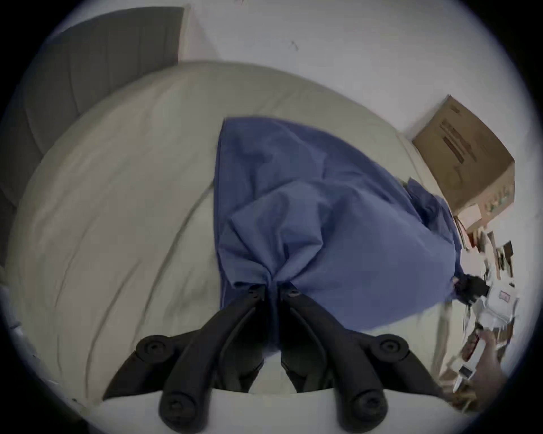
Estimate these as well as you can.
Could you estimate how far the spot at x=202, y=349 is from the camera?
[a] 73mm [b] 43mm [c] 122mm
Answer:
b
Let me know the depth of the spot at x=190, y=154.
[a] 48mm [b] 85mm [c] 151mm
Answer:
c
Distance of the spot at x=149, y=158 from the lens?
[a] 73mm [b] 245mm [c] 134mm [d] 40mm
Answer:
c
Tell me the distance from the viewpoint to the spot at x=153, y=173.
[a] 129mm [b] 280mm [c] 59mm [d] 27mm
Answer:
a
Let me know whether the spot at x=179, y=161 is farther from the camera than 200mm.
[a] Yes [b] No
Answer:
b
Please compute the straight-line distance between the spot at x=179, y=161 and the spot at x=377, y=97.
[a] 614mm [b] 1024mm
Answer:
b
